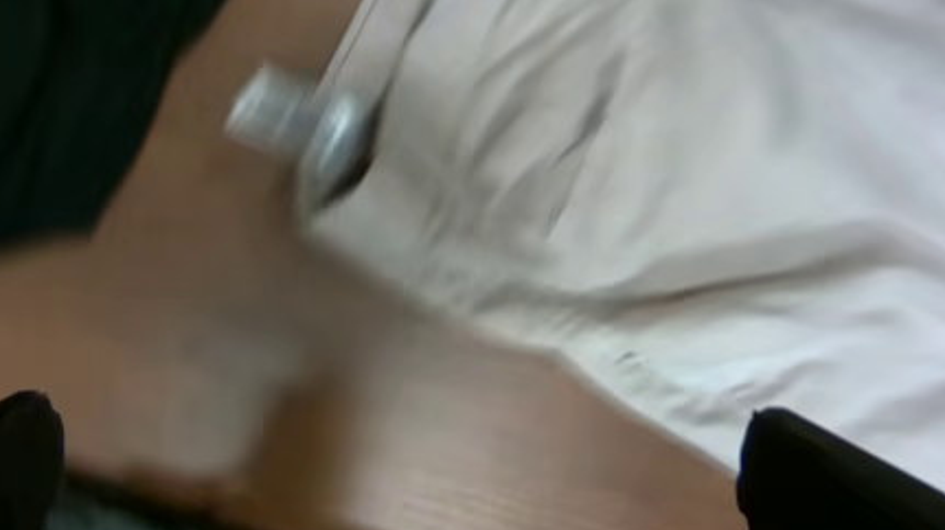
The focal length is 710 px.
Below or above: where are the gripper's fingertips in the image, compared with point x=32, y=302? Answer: Below.
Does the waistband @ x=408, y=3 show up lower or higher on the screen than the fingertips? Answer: Higher.
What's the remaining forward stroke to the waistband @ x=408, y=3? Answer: Around 31.3 cm.
